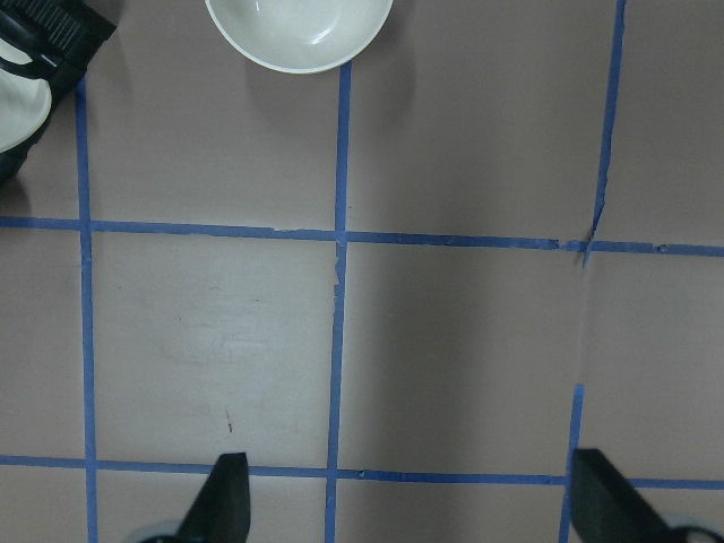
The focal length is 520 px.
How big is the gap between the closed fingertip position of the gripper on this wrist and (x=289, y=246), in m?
0.355

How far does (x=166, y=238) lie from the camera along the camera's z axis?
1.615 ft

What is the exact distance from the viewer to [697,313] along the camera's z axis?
509 mm

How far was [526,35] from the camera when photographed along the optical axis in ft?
1.547

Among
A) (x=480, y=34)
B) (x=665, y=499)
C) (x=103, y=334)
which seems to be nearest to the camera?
(x=480, y=34)

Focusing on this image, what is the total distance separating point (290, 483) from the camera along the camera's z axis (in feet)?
1.732

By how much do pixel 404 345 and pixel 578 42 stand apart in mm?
321

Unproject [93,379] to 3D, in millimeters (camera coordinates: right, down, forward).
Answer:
(-264, 103, 510)

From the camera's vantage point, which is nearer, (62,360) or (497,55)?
(497,55)

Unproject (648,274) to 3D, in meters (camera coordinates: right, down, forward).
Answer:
(0.272, 0.001, 0.502)

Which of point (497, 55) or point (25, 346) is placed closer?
point (497, 55)

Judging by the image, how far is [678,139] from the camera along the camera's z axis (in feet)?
1.593

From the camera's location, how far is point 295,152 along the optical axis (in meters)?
0.483

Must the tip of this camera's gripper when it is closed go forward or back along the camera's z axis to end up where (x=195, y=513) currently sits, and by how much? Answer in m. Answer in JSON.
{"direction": "back", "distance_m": 0.046}

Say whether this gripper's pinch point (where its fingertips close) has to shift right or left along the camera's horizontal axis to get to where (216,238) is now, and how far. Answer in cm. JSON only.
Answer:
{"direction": "left", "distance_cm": 15.2}

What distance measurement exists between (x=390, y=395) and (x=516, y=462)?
146 mm

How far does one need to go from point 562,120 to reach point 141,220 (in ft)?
1.313

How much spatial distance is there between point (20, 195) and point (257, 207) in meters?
0.219

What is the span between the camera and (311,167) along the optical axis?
485mm

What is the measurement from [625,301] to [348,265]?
268mm

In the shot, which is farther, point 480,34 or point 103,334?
point 103,334

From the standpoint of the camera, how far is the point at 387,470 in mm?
528

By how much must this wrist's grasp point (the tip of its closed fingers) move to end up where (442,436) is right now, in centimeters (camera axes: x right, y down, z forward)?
(6.5, 10.5, 36.3)

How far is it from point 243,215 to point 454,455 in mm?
314

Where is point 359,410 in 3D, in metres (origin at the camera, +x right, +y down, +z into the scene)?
(-0.006, 0.135, 0.518)

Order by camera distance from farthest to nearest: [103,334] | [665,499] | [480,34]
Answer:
[665,499]
[103,334]
[480,34]

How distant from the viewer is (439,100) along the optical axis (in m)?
0.478
